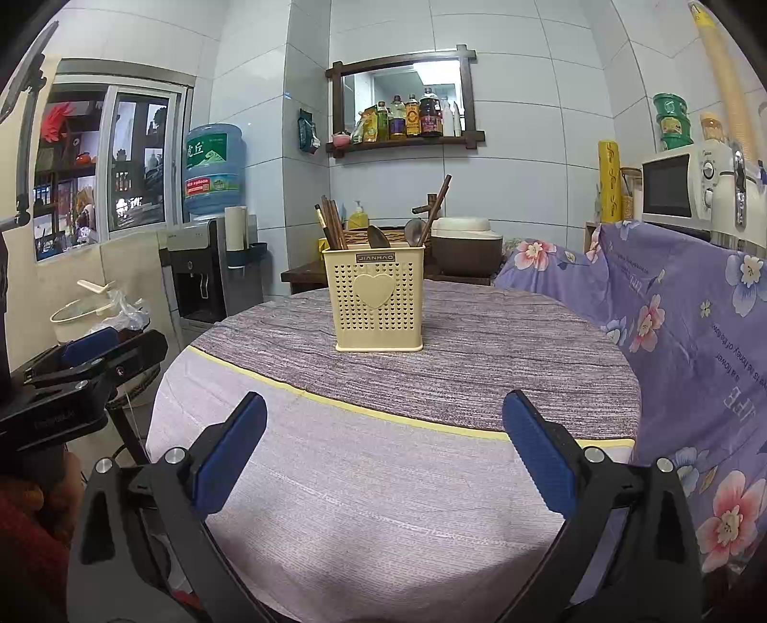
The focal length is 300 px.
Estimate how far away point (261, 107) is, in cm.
99.1
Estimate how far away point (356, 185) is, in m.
1.398
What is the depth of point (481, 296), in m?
0.681
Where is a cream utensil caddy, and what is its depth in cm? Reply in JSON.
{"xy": [377, 286], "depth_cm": 40.8}
